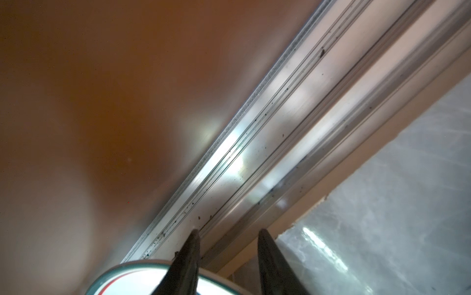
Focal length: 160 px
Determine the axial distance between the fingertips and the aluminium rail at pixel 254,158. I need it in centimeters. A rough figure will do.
Close to 6 cm.
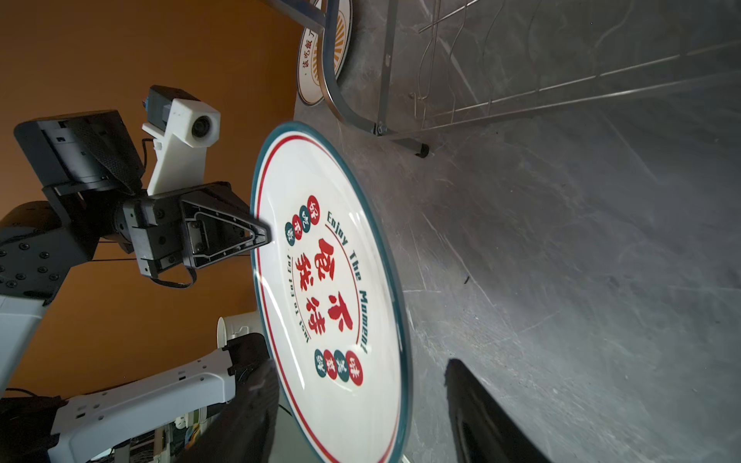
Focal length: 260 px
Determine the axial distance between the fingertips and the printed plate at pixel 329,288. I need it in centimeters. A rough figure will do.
Close to 7 cm.
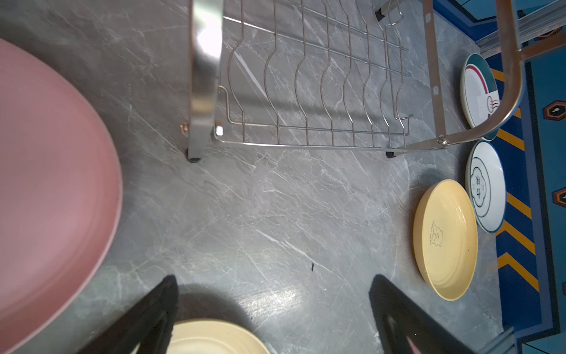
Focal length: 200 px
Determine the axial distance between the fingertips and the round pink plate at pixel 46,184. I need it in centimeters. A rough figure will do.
Close to 7 cm.
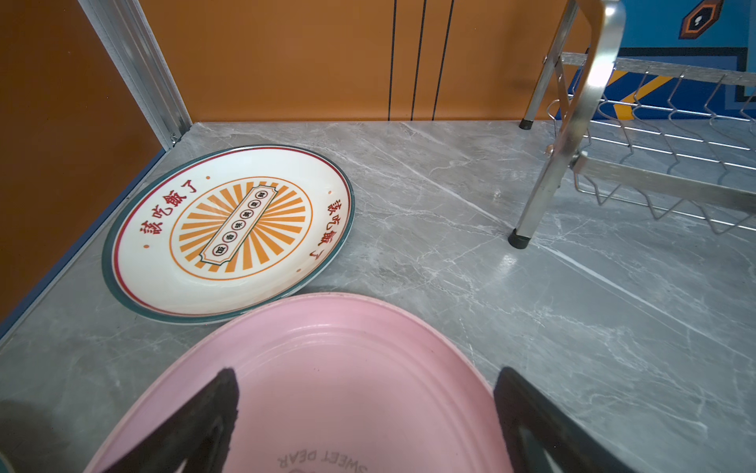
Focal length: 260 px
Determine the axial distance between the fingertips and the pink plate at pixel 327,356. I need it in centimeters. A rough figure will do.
Close to 6 cm.
